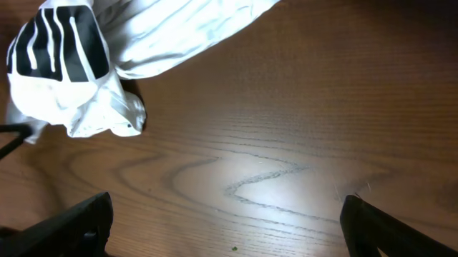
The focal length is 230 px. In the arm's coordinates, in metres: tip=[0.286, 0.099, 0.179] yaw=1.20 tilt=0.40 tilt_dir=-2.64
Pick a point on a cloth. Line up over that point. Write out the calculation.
Cloth: at (89, 43)
Spot straight below the gripper: (278, 130)
Gap right in the image ≈ -0.202 m
Gap up in the image ≈ 0.097 m
Image right, in the arm's axes = (cos(yaw), sin(yaw)) = (cos(1.20), sin(1.20)) = (0.362, 0.932)
Image up, in the arm's axes = (-sin(yaw), cos(yaw)) = (-0.932, 0.362)
Move = gap right × image right + gap up × image up = -0.202 × (0.362, 0.932) + 0.097 × (-0.932, 0.362) = (-0.164, -0.153) m
Target = tip + move = (0.286, 0.099) + (-0.164, -0.153) = (0.122, -0.054) m
Length of the move = √((-0.164)² + (-0.153)²) = 0.224 m
Lined up already (within 0.02 m)? 0.224 ≥ 0.02, so no
